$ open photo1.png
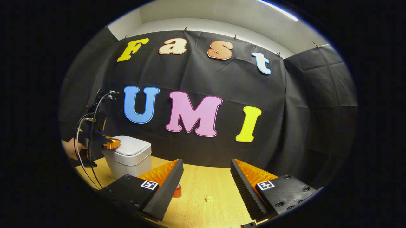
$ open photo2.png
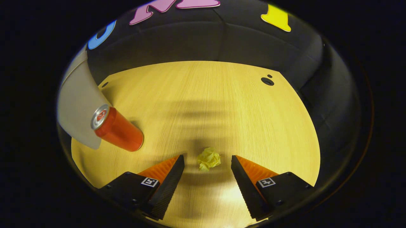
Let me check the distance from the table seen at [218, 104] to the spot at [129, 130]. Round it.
~19 centimeters
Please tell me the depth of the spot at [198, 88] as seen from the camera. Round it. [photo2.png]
27 centimeters.
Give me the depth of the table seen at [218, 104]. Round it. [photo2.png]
23 centimeters.
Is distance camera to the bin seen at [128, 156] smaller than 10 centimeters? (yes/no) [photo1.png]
No.
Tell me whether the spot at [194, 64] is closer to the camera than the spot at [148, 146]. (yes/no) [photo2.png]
No.
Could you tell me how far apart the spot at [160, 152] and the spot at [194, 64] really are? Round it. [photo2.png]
Best guess: 38 centimeters.
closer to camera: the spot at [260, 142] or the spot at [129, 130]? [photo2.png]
The spot at [129, 130], by the look of it.
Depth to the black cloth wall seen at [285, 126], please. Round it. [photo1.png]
Roughly 69 centimeters.
